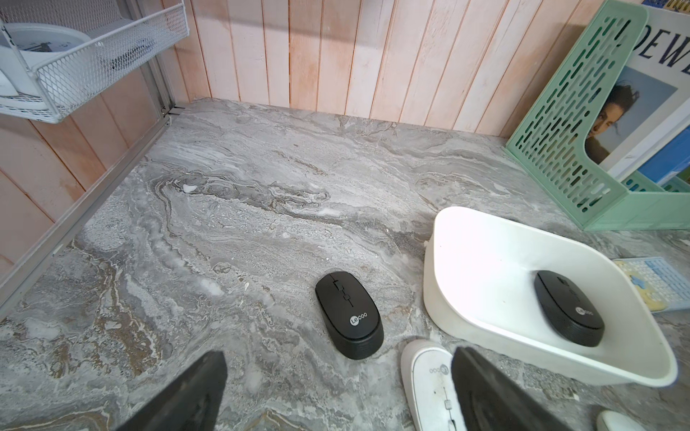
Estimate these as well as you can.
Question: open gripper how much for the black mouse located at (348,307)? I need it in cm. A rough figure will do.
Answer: 6

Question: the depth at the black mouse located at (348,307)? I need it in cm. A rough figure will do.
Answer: 26

